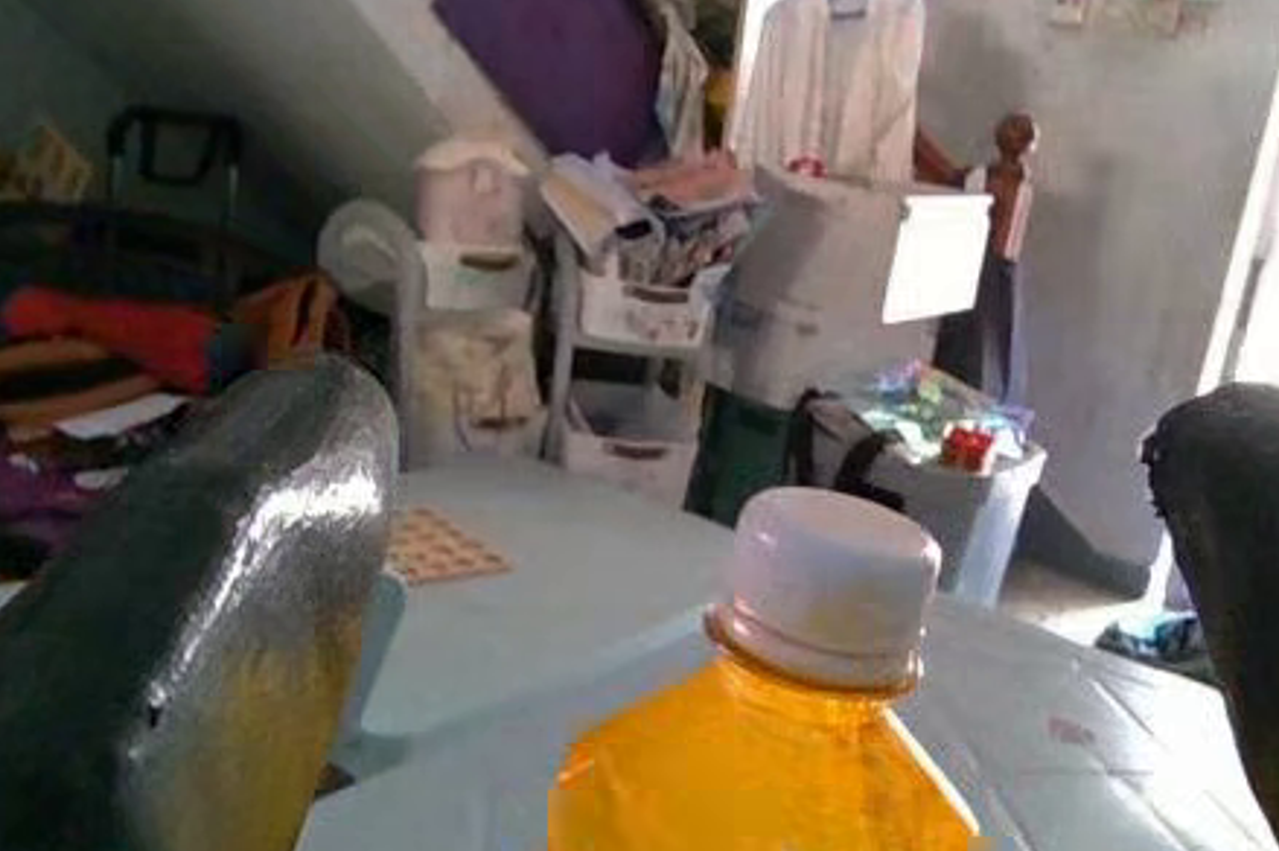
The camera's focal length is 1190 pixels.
Quick check: width of the white cap (metres)? Answer in a sentence.

Measured across, the white cap comes to 0.025 meters.

If I drew a straight line from the orange bottle @ x=756, y=843 to the white cap @ x=834, y=572, how long would it be (metres)? Answer in a sentence.

As the crow flies, the orange bottle @ x=756, y=843 to the white cap @ x=834, y=572 is 0.035 meters.

